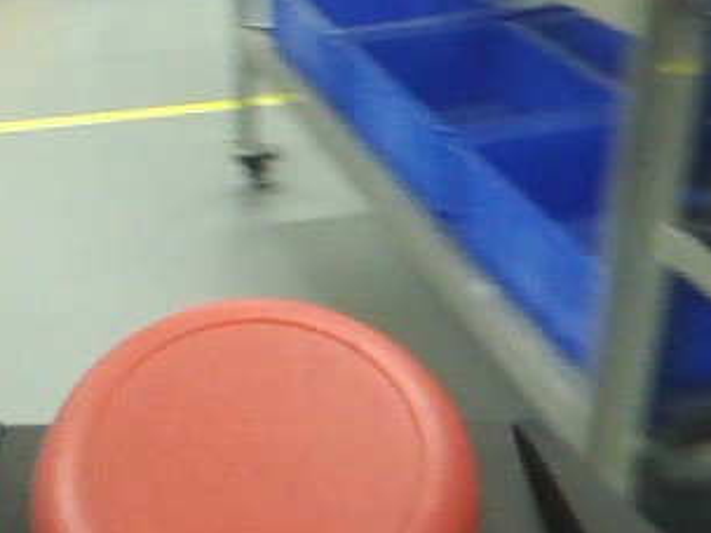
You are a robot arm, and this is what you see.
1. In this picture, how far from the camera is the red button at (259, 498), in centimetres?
9.4
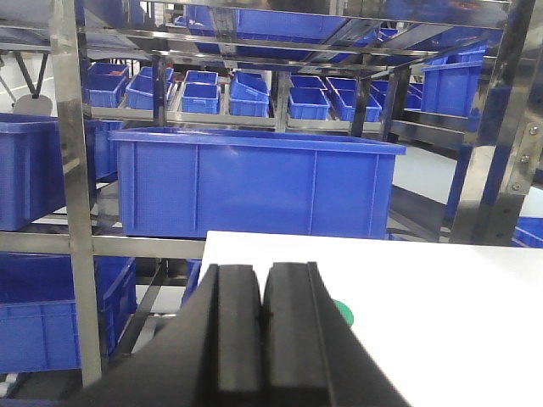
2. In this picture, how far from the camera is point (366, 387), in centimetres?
6.8
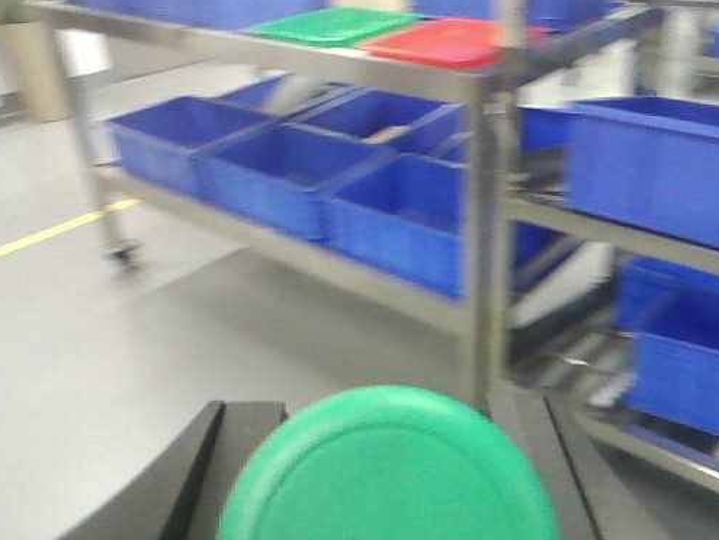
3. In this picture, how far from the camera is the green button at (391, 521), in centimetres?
7.7
